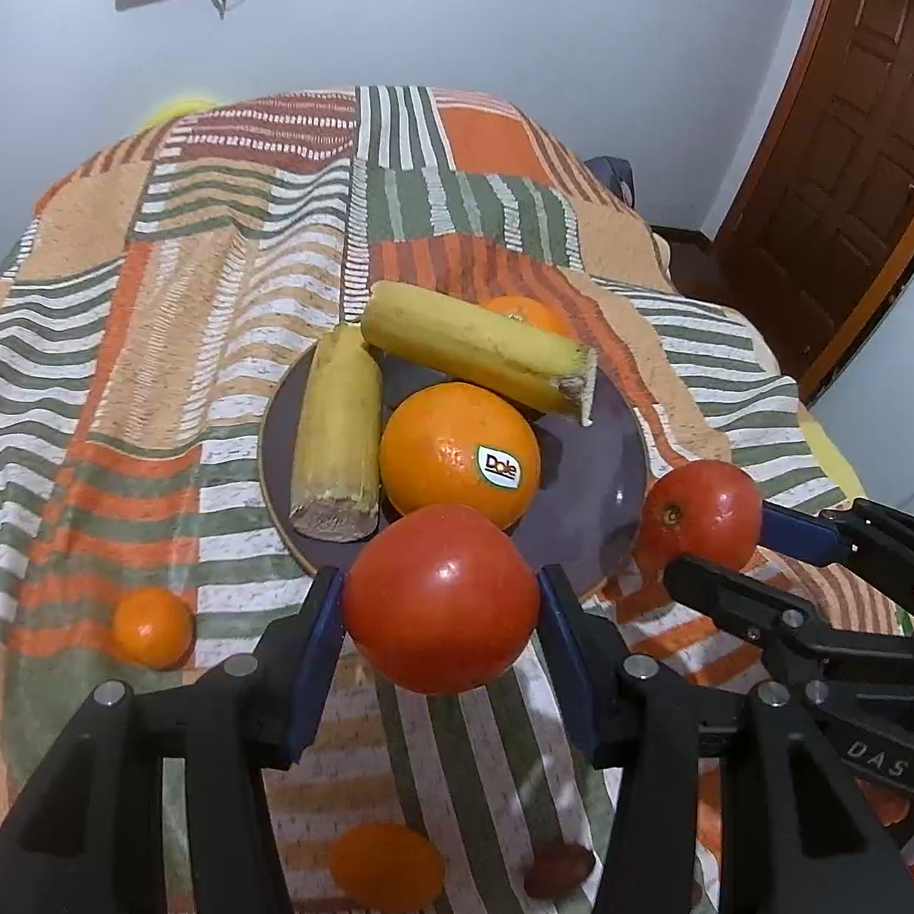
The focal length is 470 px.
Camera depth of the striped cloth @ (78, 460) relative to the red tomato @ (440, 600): farther.
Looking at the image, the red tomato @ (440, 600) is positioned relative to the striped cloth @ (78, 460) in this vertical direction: down.
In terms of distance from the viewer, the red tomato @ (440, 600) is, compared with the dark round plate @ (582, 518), closer.
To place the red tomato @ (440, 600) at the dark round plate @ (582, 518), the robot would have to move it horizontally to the right in the image.
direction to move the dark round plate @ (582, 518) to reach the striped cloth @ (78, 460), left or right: left
